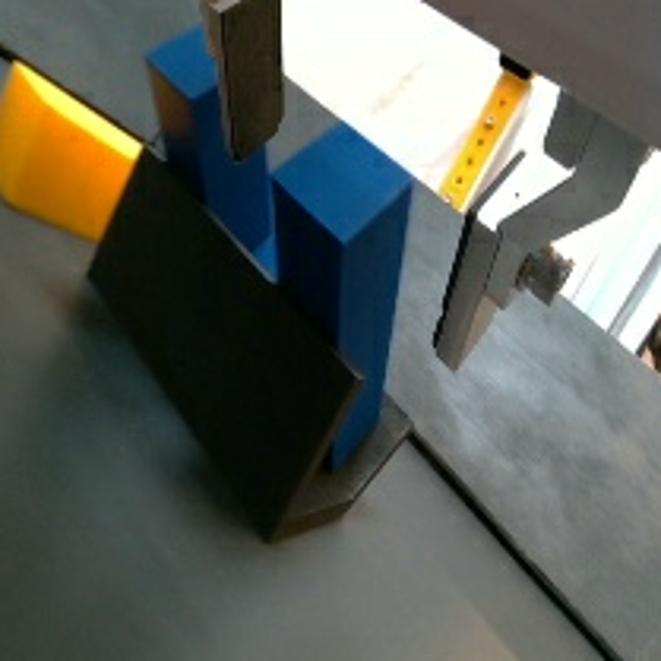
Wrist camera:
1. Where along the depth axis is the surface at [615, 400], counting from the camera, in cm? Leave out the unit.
40.5
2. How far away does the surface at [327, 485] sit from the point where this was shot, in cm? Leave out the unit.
19.4
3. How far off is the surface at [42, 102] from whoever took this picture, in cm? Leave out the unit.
19.3
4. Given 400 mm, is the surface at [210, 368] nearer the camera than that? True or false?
true
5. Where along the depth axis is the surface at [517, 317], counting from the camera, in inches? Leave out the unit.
17.4
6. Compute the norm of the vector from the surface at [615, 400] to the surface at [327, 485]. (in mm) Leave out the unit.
312
